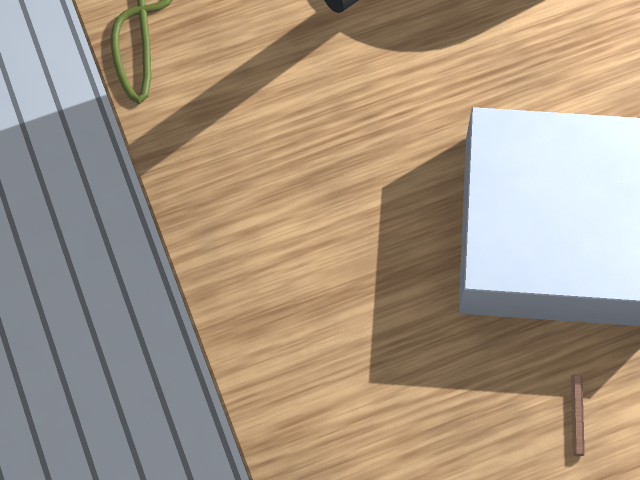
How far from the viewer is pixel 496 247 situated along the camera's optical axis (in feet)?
3.299

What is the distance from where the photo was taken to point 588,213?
101.5 centimetres

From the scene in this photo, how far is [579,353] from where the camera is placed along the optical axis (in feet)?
3.375

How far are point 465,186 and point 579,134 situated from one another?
9.2 centimetres

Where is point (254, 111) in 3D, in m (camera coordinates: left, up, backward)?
(0.051, 0.100, -1.106)

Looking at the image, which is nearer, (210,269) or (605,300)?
(605,300)

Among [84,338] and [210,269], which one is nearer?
[210,269]

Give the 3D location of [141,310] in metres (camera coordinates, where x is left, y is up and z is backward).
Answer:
(0.236, -0.093, -1.882)

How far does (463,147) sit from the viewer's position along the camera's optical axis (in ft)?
3.584

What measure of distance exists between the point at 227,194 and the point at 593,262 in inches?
10.96

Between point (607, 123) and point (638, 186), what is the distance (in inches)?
2.12

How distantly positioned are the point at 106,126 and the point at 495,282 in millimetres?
1093

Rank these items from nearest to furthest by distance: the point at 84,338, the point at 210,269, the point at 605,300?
the point at 605,300
the point at 210,269
the point at 84,338

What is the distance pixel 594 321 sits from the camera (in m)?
1.033

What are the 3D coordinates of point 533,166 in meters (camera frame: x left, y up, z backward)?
(-0.154, 0.053, -1.029)

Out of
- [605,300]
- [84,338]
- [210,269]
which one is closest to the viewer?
[605,300]

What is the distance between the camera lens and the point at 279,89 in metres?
1.114

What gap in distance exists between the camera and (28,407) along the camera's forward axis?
6.016 ft

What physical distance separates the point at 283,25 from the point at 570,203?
0.279 meters

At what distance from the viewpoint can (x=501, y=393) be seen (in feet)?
3.340

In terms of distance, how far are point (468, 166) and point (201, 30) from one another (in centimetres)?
25.1

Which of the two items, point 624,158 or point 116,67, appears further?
point 116,67

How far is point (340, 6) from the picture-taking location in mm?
1008
